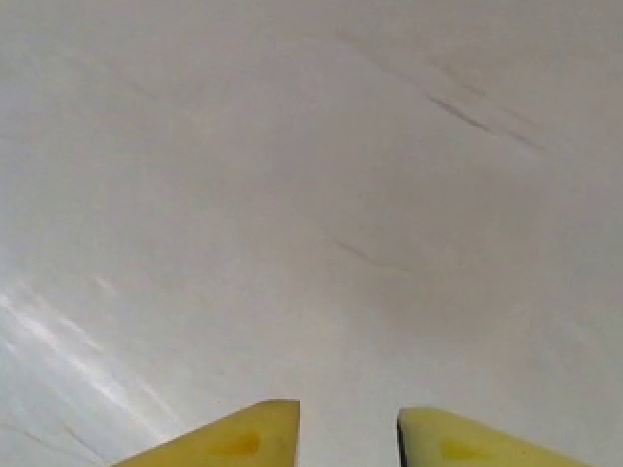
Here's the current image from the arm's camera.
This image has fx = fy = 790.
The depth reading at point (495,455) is seventy-eight millimetres.
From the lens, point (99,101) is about one hundred twenty-five millimetres away.
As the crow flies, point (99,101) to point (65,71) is seven millimetres.
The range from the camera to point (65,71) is one hundred twenty-five millimetres.
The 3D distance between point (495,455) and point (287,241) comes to fifty-eight millimetres.
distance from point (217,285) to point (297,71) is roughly thirty-seven millimetres
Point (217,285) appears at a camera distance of one hundred thirty-one millimetres.
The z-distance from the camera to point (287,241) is one hundred twenty-eight millimetres.
